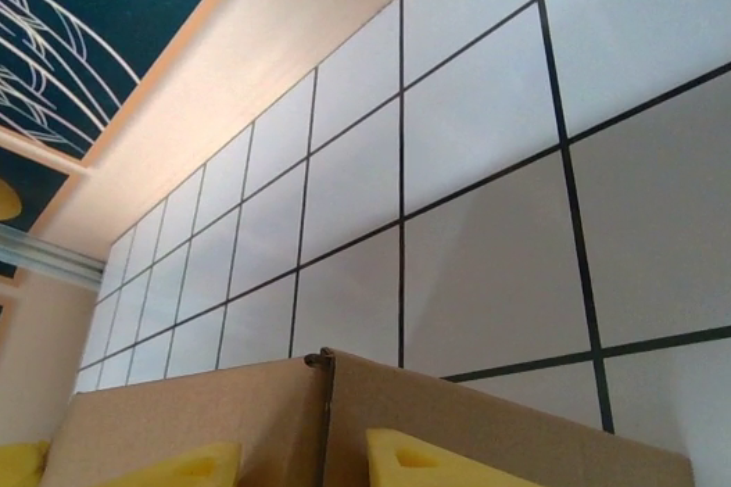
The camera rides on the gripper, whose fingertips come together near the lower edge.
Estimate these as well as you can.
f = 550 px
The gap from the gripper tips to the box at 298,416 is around 0.4 inches.
